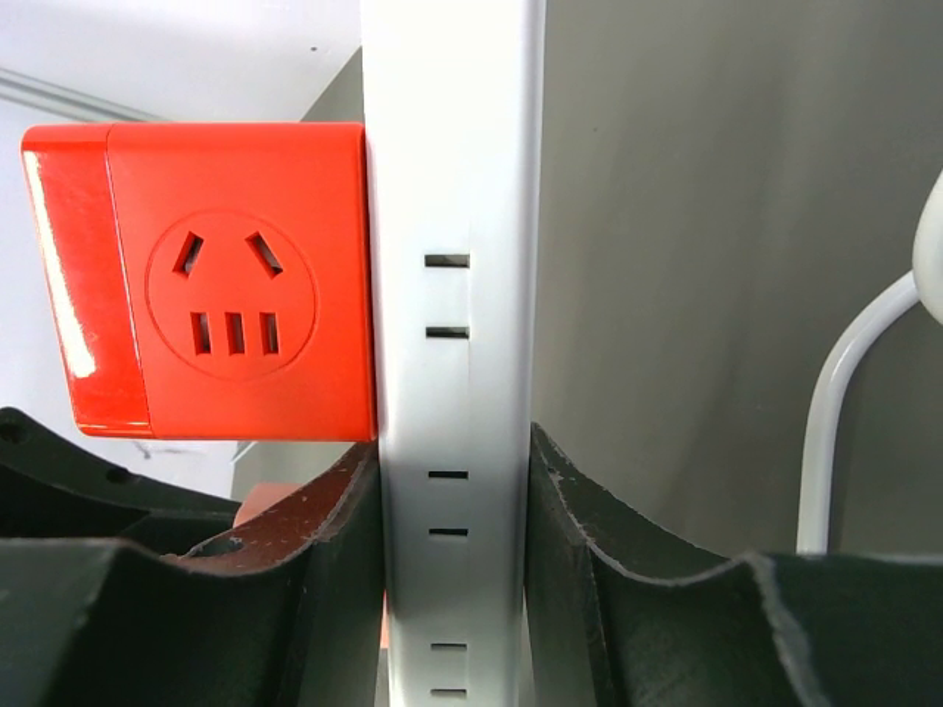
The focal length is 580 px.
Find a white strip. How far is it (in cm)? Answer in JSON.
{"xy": [453, 69], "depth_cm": 9.4}
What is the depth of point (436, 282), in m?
0.103
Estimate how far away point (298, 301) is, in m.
0.106
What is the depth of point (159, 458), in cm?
85.4
